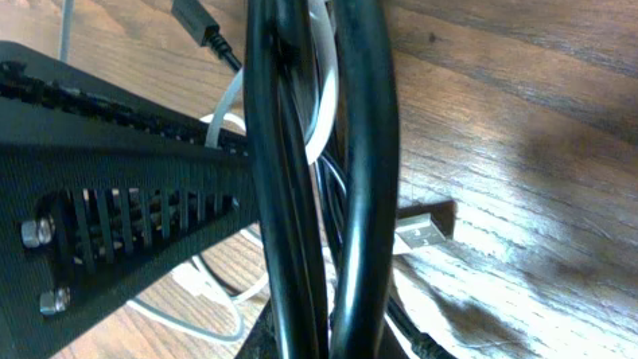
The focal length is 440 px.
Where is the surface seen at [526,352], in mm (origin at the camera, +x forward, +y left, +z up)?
(133, -62, -52)

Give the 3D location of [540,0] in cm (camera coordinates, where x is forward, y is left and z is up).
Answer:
(12.2, -6.3, 5.1)

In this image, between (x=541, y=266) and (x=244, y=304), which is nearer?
(x=541, y=266)

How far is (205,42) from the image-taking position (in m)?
0.207

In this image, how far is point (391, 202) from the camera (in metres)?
0.060

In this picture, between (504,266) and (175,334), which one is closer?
(504,266)

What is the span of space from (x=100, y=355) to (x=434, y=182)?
28.3cm

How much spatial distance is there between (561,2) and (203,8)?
158 millimetres

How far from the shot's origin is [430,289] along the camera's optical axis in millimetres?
151

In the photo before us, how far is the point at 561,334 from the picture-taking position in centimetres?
12.7

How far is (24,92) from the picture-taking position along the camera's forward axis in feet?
0.332

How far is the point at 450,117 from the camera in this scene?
0.141 meters

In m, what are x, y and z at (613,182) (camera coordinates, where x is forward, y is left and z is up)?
(0.116, -0.077, -0.001)

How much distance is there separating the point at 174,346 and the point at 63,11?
244 mm

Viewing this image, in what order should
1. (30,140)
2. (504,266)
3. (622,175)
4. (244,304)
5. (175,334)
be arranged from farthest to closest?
(175,334) → (244,304) → (504,266) → (622,175) → (30,140)

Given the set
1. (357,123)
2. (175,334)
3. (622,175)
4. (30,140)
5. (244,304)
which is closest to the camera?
(357,123)

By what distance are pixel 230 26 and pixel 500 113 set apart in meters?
0.128

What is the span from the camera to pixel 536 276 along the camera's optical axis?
0.426 ft

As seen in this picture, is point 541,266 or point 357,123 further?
point 541,266

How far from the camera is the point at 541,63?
12.3 centimetres

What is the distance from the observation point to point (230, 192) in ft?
0.385

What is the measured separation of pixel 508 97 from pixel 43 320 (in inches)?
5.34

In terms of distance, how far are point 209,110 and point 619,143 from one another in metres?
0.168
